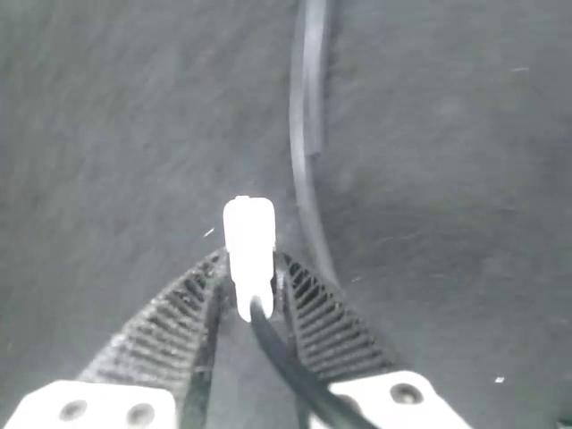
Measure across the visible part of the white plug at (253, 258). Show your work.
True size ≈ 1.3 cm
Edge pixels: (229, 259), (272, 258)
Size in the image = √((272 − 229)² + (259 − 258)²) = 43 px
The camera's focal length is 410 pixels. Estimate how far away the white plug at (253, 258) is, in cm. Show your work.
Depth = focal length × true size ÷ size in the image = 410 × 1.3 ÷ 43 = 12.4 cm
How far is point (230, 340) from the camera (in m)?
0.169
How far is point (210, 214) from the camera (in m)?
0.161
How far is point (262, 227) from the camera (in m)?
0.121
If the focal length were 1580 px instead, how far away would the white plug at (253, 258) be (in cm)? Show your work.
Depth = focal length × true size ÷ size in the image = 1580 × 1.3 ÷ 43 = 47.8 cm
